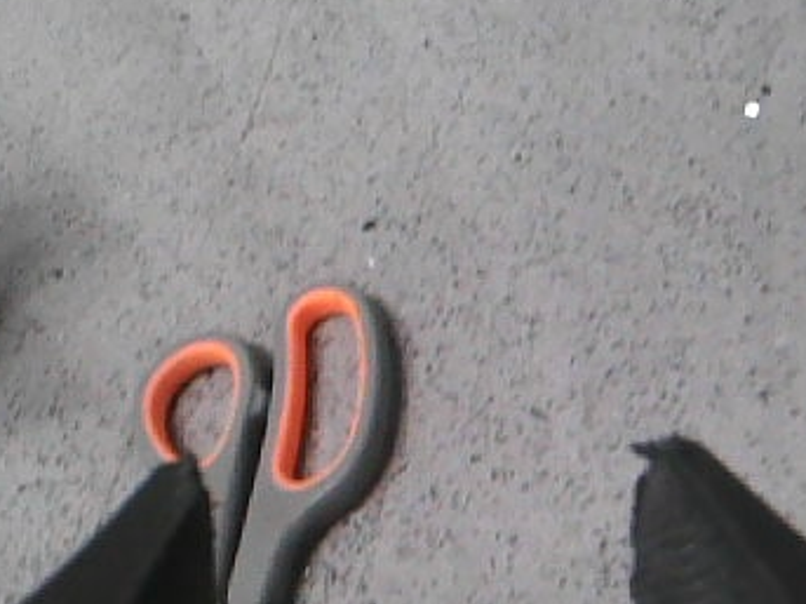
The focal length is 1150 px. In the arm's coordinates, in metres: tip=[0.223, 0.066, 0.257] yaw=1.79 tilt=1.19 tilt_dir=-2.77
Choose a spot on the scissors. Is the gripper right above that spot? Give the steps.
Scissors: pixel (271, 506)
Going straight down, the gripper lands: below the picture
Error right in the picture ≈ -0.092 m
Error up in the picture ≈ 0.099 m
Picture right, in the arm's axes = (cos(yaw), sin(yaw)) = (cos(1.79), sin(1.79)) = (-0.217, 0.976)
Picture up, in the arm's axes = (-sin(yaw), cos(yaw)) = (-0.976, -0.217)
Move = error right × picture right + error up × picture up = -0.092 × (-0.217, 0.976) + 0.099 × (-0.976, -0.217) = (-0.077, -0.111) m
Goal = tip + move = (0.223, 0.066) + (-0.077, -0.111) = (0.146, -0.045) m
Length of the move = √((-0.077)² + (-0.111)²) = 0.135 m
Lined up (within 0.02 m)? 0.135 ≥ 0.02, so no
